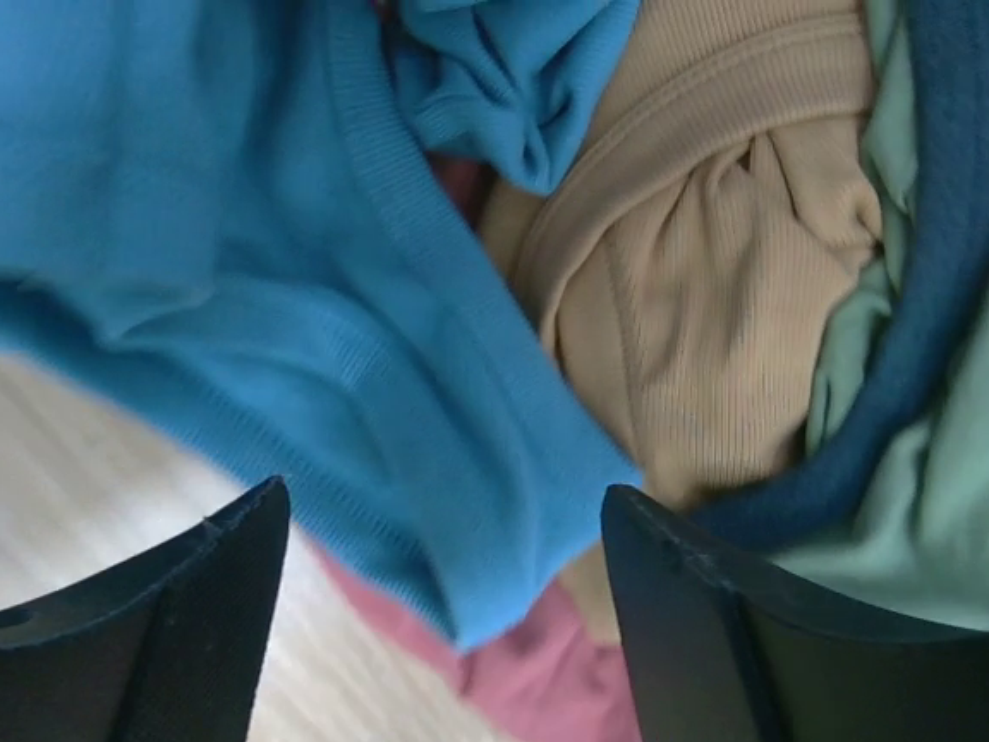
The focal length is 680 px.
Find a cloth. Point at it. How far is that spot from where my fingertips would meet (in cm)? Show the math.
Where the fingertips would meet: at (450, 498), depth ≈ 14.9 cm
Cloth: at (179, 201), depth ≈ 11.6 cm
Forward = object depth − fingertip depth = 11.6 − 14.9 = -3.3 cm
Right of the fingertips ≈ -4.6 cm
Down from the fingertips ≈ -5.5 cm
Total distance = √(forward² + right² + down²) = √((-3.3)² + (-4.6)² + (-5.5)²) = 7.9 cm
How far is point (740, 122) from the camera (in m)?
0.158
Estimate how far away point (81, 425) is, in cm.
21.5
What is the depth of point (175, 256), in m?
0.117
